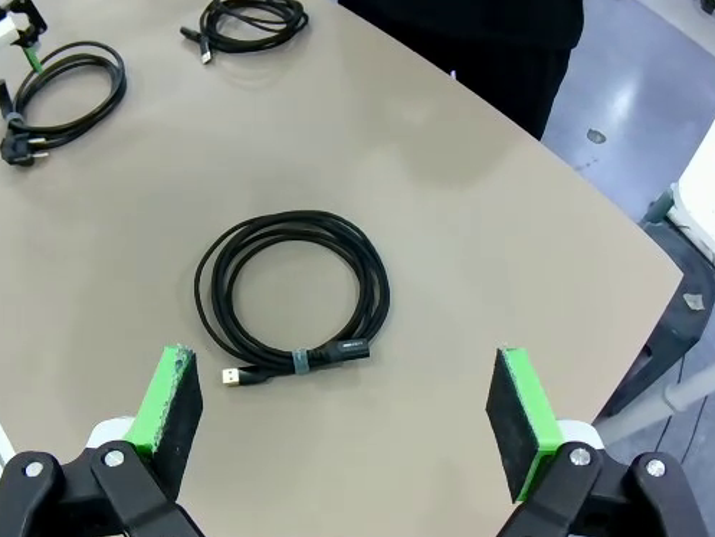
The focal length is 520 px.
Which of pixel (449, 455) and pixel (167, 77) is at the front, depth-wise?
a. pixel (167, 77)
b. pixel (449, 455)

b

Pixel (205, 149) is how far from the camera?
a. 505 millimeters
b. 246 millimeters
c. 120 millimeters
d. 58 millimeters

a

Is pixel (71, 432) nearer than 700 millimeters to the camera or not?
a. No
b. Yes

b

